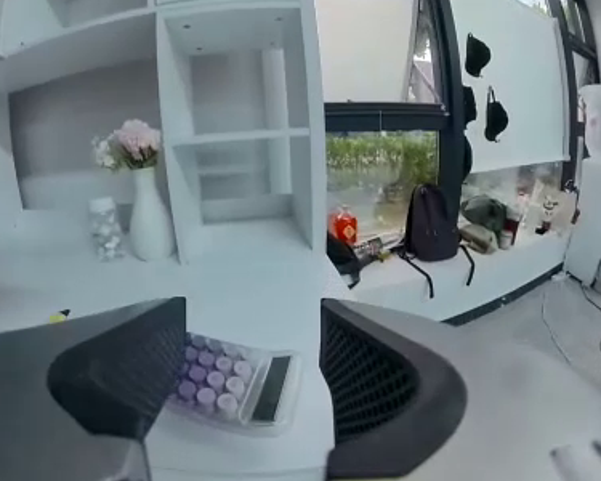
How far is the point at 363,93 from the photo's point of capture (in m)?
1.113

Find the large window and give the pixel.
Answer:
(371, 52)

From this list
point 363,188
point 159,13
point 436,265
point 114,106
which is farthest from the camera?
point 363,188

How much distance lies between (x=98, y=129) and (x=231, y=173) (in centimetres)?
48.4

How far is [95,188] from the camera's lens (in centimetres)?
63.1

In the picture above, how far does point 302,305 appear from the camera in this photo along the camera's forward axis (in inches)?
14.45

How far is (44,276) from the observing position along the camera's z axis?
0.350 m

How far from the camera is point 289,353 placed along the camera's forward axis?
283mm

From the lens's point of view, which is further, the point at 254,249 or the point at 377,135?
the point at 377,135

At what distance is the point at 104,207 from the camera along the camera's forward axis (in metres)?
0.401

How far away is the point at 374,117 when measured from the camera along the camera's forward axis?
40.06 inches

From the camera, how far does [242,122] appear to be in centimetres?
65.7

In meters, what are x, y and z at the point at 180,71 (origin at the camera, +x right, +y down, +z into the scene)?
(-0.251, -0.358, 0.390)

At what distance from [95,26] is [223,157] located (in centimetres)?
50.5

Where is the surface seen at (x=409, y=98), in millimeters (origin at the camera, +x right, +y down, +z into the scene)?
(646, -754, 1180)

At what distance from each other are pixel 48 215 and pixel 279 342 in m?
0.831

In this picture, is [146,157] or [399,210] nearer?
[146,157]

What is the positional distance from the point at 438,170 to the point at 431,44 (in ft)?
2.302
